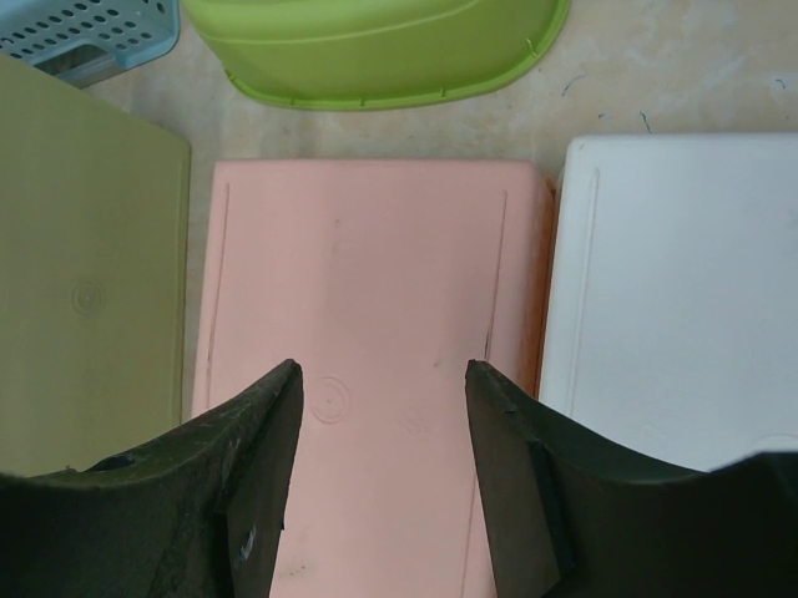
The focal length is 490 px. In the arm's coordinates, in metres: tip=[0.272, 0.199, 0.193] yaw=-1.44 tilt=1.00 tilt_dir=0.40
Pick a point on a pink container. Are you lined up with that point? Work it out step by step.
Pink container: pixel (378, 273)
Spot straight below the gripper: (463, 358)
Gap right in the image ~ -0.044 m
Gap up in the image ~ 0.043 m
Image right, in the arm's axes = (cos(yaw), sin(yaw)) = (cos(-1.44), sin(-1.44)) = (0.130, -0.991)
Image up, in the arm's axes = (-sin(yaw), cos(yaw)) = (0.991, 0.130)
Move = gap right * image right + gap up * image up = -0.044 * (0.130, -0.991) + 0.043 * (0.991, 0.130) = (0.037, 0.049) m
New position = tip + move = (0.272, 0.199) + (0.037, 0.049) = (0.309, 0.248) m
Length of the move = sqrt(0.037**2 + 0.049**2) = 0.061 m
Lined up (within 0.02 m)? 0.061 >= 0.02, so no
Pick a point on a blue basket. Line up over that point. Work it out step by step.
Blue basket: pixel (81, 42)
Spot straight below the gripper: (463, 358)
Gap right in the image ~ -0.335 m
Gap up in the image ~ 0.257 m
Image right, in the arm's axes = (cos(yaw), sin(yaw)) = (cos(-1.44), sin(-1.44)) = (0.130, -0.991)
Image up, in the arm's axes = (-sin(yaw), cos(yaw)) = (0.991, 0.130)
Move = gap right * image right + gap up * image up = -0.335 * (0.130, -0.991) + 0.257 * (0.991, 0.130) = (0.211, 0.365) m
New position = tip + move = (0.272, 0.199) + (0.211, 0.365) = (0.483, 0.564) m
Length of the move = sqrt(0.211**2 + 0.365**2) = 0.422 m
Lined up already (within 0.02 m)? 0.422 >= 0.02, so no
